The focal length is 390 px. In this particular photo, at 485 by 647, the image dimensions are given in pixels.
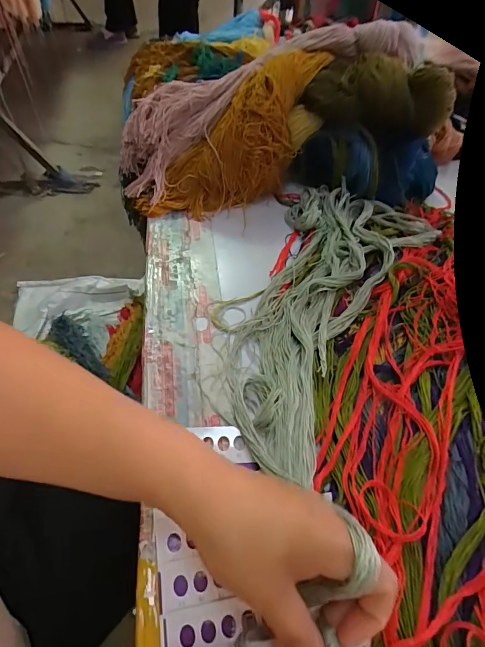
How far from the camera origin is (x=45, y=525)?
0.41 meters

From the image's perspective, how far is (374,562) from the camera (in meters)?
0.21

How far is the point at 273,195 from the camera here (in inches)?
21.90

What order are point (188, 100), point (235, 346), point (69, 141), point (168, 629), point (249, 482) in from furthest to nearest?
1. point (69, 141)
2. point (188, 100)
3. point (235, 346)
4. point (168, 629)
5. point (249, 482)

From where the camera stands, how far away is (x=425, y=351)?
13.85 inches

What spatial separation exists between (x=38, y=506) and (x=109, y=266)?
3.114 ft

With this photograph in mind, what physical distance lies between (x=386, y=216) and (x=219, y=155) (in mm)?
225

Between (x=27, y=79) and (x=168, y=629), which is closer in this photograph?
(x=168, y=629)

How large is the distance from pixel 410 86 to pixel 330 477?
0.44 metres

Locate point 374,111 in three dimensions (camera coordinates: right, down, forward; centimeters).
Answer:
(16.8, -27.0, 49.5)

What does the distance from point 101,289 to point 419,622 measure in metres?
1.11

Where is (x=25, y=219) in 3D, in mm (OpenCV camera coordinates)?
(-781, -375, 1401)

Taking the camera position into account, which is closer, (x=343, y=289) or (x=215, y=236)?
(x=343, y=289)

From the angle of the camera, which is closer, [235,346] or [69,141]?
[235,346]

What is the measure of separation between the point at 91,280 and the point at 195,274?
84.1 centimetres

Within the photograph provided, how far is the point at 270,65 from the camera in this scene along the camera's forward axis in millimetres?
491

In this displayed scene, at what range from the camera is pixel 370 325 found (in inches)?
15.16

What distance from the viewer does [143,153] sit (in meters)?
0.52

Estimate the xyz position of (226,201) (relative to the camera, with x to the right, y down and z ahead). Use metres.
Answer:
(-0.021, -0.163, 0.519)

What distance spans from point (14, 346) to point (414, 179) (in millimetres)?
517

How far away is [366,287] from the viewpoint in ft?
1.36

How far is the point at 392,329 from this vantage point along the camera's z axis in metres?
0.39

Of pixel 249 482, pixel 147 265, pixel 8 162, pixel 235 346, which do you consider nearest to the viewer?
pixel 249 482
